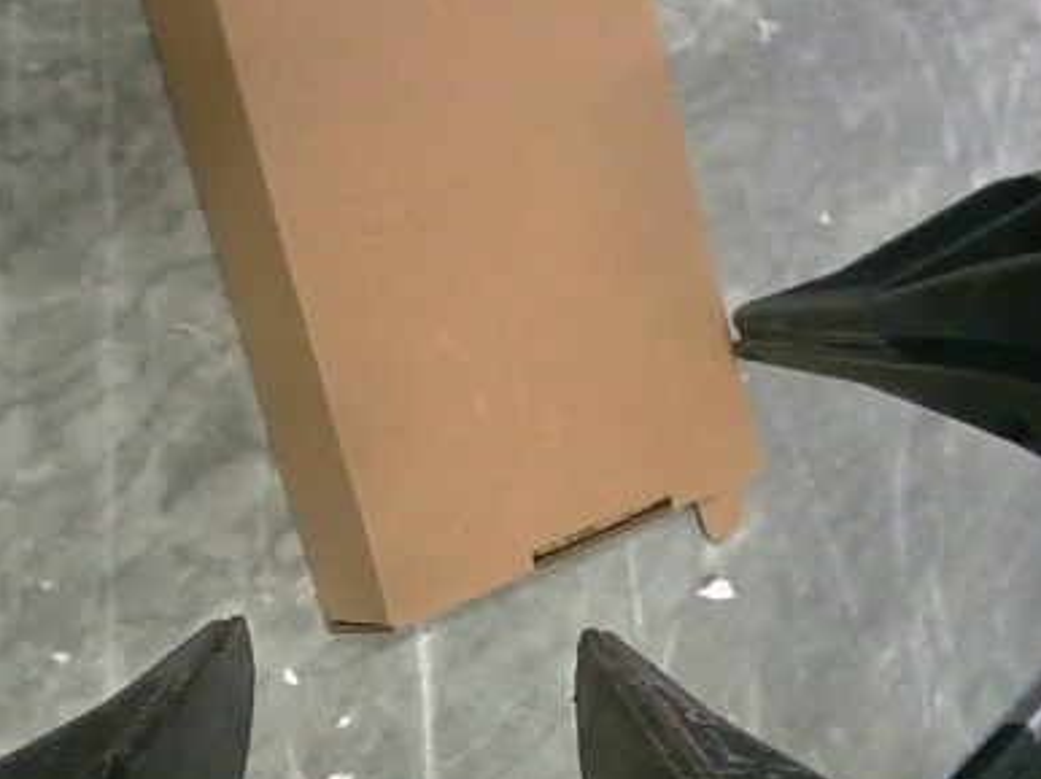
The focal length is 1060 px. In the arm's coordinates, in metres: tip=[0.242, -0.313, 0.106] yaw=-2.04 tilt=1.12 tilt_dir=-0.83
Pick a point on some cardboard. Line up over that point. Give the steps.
Cardboard: at (416, 60)
Spot straight below the gripper: (175, 655)
Error right in the image ≈ 0.038 m
Error up in the image ≈ 0.131 m
Image right, in the arm's axes = (cos(yaw), sin(yaw)) = (cos(-2.04), sin(-2.04)) = (-0.452, -0.892)
Image up, in the arm's axes = (-sin(yaw), cos(yaw)) = (0.892, -0.452)
Move = error right · image right + error up · image up = 0.038 · (-0.452, -0.892) + 0.131 · (0.892, -0.452) = (0.100, -0.093) m
Target = tip + move = (0.242, -0.313) + (0.100, -0.093) = (0.342, -0.406) m
Distance to move = √(0.100² + (-0.093)²) = 0.137 m
Lined up before the move (within 0.02 m)? 0.137 ≥ 0.02, so no
